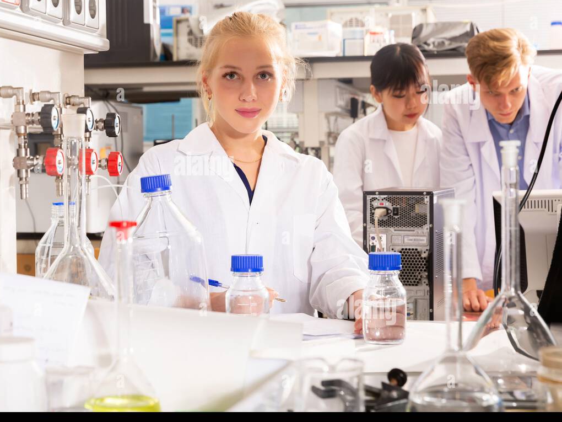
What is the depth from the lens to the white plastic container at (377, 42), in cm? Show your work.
Edges: (373, 27), (373, 55)
Actual span across the view ≈ 16.6 cm
Apparent span = 55 − 27 = 28 px
Focal length ≈ 680 px
Distance = focal length × actual span ÷ apparent span = 680 × 16.6 ÷ 28 = 403.1 cm
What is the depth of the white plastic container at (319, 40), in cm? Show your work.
Edges: (289, 37), (342, 37)
Actual span across the view ≈ 31.0 cm
Apparent span = 342 − 289 = 53 px
Distance = focal length × actual span ÷ apparent span = 680 × 31.0 ÷ 53 = 397.7 cm
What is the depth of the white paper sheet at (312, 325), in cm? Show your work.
Edges: (270, 317), (354, 337)
Actual span across the view ≈ 16.2 cm
Apparent span = √((354 − 270)² + (337 − 317)²) = 86 px
Distance = focal length × actual span ÷ apparent span = 680 × 16.2 ÷ 86 = 128.1 cm
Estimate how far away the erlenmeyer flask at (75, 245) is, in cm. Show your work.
Edges: (62, 113), (94, 298)
Actual span across the view ≈ 28.4 cm
Apparent span = √((94 − 62)² + (298 − 113)²) = 188 px
Distance = focal length × actual span ÷ apparent span = 680 × 28.4 ÷ 188 = 102.7 cm
